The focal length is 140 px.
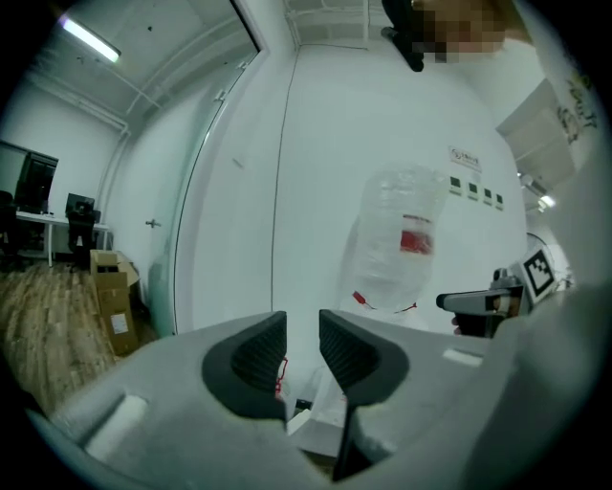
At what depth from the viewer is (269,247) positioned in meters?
0.678

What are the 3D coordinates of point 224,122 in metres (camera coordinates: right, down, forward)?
(-0.387, -0.573, 0.517)

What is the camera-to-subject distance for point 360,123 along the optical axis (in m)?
0.619

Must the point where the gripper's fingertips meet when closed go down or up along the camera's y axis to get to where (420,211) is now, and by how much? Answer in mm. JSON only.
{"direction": "up", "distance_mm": 140}

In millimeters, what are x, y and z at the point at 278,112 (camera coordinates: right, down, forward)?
(-167, -824, 720)

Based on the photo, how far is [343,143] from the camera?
631 millimetres

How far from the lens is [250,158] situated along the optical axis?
73.1cm

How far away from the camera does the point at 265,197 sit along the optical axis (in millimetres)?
695

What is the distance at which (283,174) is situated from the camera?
0.683 meters

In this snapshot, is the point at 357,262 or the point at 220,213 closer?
the point at 357,262

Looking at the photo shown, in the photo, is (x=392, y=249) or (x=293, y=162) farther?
(x=293, y=162)

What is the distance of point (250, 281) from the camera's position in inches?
27.21

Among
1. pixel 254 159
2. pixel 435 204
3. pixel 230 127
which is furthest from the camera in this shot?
pixel 254 159

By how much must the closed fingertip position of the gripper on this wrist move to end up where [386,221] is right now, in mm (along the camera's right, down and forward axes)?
(216, -111, 254)

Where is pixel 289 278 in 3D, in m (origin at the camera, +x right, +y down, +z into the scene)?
(-0.074, 0.168, 0.650)

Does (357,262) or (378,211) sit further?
(357,262)

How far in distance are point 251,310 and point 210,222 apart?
0.482 m

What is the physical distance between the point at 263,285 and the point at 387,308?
0.542 metres

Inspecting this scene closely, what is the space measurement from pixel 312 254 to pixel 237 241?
0.398 m

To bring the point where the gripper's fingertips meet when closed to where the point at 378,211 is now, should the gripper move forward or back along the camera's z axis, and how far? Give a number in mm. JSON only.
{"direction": "forward", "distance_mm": 274}

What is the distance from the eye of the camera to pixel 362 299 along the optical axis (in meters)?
0.421

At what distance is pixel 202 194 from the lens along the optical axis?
1.733 feet

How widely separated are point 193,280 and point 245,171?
0.623 metres

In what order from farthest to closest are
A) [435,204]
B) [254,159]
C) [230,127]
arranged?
[254,159] → [230,127] → [435,204]

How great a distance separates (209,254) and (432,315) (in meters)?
1.103

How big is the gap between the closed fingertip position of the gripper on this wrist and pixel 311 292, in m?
0.544

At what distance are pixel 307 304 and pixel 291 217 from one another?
0.409 metres
